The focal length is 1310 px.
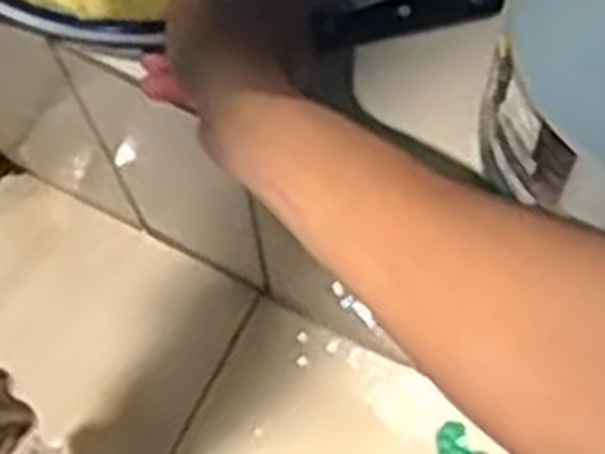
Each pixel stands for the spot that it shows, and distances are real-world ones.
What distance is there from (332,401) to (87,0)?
0.473 m

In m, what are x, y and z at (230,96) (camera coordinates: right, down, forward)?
(-0.031, -0.055, 0.554)

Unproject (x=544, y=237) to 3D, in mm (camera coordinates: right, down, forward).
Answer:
(86, 4, 471)

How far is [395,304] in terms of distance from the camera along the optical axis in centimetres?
49.7

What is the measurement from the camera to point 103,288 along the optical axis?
3.405ft

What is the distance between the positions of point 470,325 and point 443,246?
3.2 centimetres

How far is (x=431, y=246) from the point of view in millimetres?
491

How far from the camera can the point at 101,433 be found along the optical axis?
1.006m

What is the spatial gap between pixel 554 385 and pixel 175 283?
2.017ft

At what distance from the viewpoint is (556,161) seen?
52.9 cm

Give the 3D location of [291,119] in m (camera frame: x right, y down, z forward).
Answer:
(-0.004, -0.044, 0.536)

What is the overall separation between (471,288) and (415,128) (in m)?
0.216

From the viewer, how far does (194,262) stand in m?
1.040

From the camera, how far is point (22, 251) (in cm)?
104.9

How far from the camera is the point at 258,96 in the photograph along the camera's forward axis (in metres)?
0.546

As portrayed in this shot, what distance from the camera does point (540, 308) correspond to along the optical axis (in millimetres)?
459
